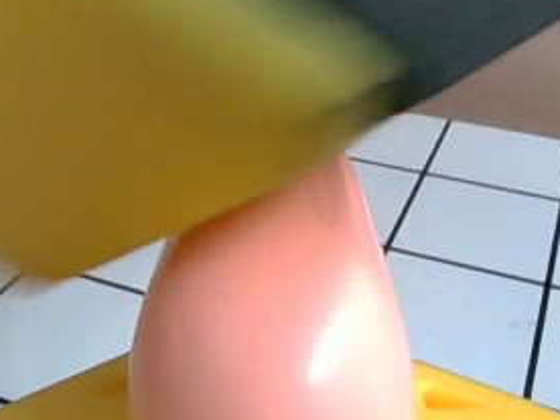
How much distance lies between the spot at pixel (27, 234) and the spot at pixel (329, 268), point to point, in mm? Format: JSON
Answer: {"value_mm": 24}
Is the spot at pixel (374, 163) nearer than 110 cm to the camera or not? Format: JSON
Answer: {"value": true}
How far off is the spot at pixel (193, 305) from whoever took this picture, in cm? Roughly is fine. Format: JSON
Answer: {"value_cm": 6}
